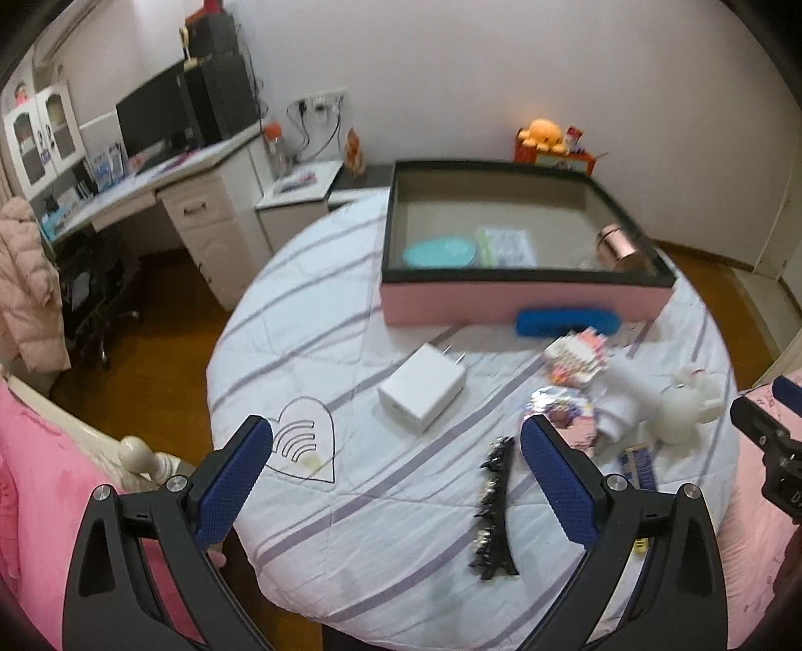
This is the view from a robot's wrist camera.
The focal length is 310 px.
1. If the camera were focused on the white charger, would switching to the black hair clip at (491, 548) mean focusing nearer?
yes
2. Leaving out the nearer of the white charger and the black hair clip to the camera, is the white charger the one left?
yes
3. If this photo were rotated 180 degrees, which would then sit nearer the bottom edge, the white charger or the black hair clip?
the white charger
